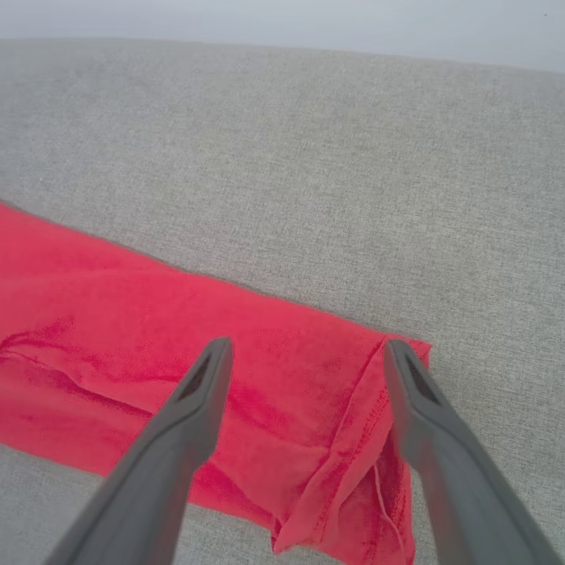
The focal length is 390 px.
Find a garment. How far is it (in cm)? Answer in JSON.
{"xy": [18, 334], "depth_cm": 23.7}
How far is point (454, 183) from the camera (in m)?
0.26
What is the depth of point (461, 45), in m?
0.45
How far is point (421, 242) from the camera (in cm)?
24.2
